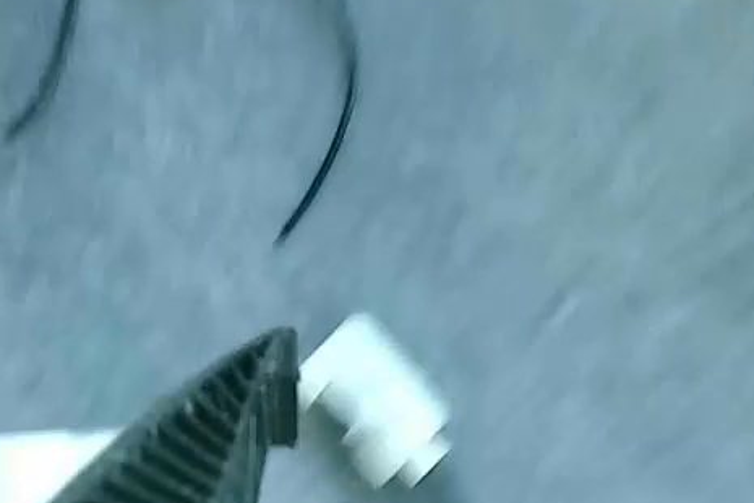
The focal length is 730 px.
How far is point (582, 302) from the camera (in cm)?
24.3
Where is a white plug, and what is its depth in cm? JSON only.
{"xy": [370, 401], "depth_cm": 24.7}
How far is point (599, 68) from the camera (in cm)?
24.8
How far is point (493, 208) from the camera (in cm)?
25.3
